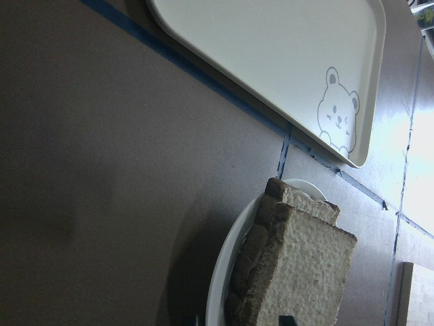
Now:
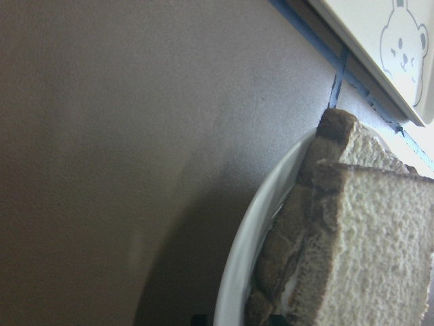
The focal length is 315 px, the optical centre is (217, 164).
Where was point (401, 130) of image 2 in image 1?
[339, 171]
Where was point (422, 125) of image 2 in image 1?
[355, 167]
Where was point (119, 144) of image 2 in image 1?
[147, 207]
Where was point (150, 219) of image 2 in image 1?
[165, 250]
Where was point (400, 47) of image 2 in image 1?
[334, 112]
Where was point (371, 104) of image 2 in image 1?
[313, 157]
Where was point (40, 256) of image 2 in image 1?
[106, 275]
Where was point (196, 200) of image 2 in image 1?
[192, 237]
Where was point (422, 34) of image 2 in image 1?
[354, 98]
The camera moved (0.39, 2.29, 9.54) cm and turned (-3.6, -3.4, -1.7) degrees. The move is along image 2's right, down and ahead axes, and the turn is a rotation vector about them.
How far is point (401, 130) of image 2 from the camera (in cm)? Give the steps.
In image 1: (339, 171)
Lens distortion: small
With the camera's turn undone = (339, 171) rotated by (3.6, 3.4, 1.7) degrees = (361, 155)
Parallax in x = 361 − 401 = -40 px
Pixels from centre = 361 − 217 = 144 px
Depth = (focal length × move right − pixels from centre × move ahead) / parallax = (315 × 0.39 − 144 × 9.54) / (-40) = (122.85 − 1373.76) / (-40) = -1250.91 / (-40) = 31.3 cm
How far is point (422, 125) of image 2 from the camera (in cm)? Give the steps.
In image 1: (355, 167)
Lens distortion: small
With the camera's turn undone = (355, 167) rotated by (3.6, 3.4, 1.7) degrees = (378, 151)
Parallax in x = 378 − 422 = -44 px
Pixels from centre = 378 − 217 = 161 px
Depth = (focal length × move right − pixels from centre × move ahead) / parallax = (315 × 0.39 − 161 × 9.54) / (-44) = (122.85 − 1535.94) / (-44) = -1413.09 / (-44) = 32.1 cm
